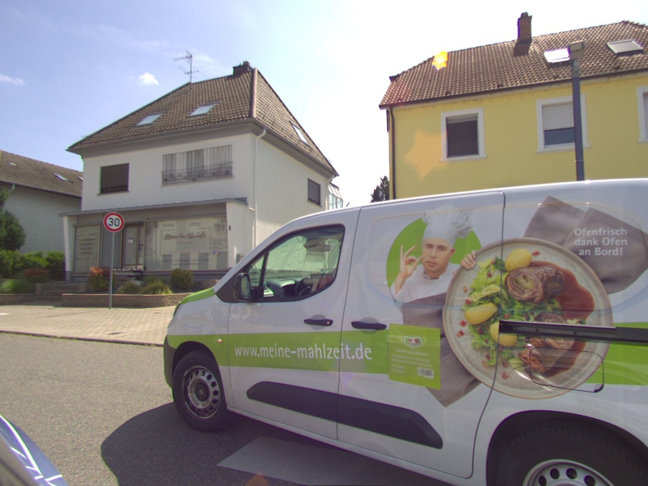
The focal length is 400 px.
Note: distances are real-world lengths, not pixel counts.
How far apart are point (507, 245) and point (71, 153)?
2427 cm

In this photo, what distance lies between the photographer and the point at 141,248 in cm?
1979

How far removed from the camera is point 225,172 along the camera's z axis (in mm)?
18100

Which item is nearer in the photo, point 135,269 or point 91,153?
point 135,269

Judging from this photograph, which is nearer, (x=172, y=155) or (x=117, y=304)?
(x=117, y=304)

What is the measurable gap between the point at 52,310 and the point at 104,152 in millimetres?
10269

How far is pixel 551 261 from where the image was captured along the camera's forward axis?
71.5 inches

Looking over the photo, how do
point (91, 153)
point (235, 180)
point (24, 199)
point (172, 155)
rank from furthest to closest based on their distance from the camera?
point (24, 199)
point (91, 153)
point (172, 155)
point (235, 180)

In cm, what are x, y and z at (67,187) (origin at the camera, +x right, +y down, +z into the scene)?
(-1760, -374, 2860)

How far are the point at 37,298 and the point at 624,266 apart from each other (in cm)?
1886

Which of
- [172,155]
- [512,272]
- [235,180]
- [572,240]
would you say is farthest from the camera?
[172,155]

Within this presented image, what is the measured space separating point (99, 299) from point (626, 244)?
1457 centimetres

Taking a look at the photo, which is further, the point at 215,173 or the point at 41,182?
the point at 41,182

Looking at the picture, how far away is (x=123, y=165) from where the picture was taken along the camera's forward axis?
2056 centimetres

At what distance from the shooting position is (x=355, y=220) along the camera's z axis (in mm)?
2621

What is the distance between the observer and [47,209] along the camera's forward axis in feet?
87.0

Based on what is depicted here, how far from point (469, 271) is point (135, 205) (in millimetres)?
20668

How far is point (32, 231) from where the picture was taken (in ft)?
83.9

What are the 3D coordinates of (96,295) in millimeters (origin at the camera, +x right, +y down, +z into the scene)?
(-7546, 1704, 13824)

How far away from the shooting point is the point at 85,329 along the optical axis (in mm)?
9104

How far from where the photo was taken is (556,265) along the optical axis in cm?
179

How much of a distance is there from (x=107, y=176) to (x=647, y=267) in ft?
75.9

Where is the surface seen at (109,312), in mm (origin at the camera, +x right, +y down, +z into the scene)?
(-6219, 1970, 12078)
